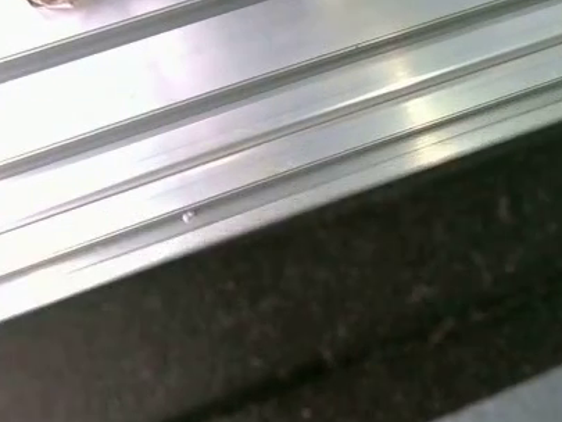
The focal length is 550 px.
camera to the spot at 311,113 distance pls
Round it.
22 centimetres.

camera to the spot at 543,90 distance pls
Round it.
22 centimetres.

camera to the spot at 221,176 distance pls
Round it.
21 centimetres.

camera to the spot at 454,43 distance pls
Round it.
22 centimetres.

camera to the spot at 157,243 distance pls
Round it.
21 centimetres.

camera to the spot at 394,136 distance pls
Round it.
22 centimetres.

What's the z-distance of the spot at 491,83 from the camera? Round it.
22 centimetres.

